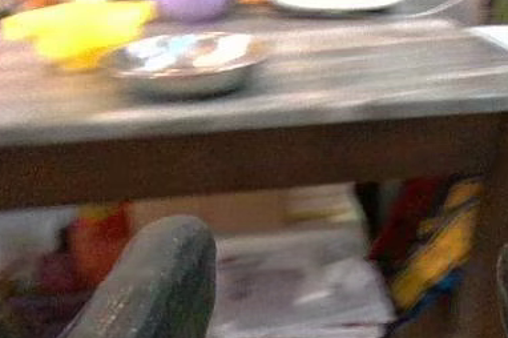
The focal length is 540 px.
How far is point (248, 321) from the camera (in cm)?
90.7
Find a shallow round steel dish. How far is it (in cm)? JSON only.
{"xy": [192, 76], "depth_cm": 46.5}
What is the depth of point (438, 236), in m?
0.966
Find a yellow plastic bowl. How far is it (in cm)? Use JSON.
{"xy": [71, 33], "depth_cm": 54.3}
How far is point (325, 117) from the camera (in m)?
0.479
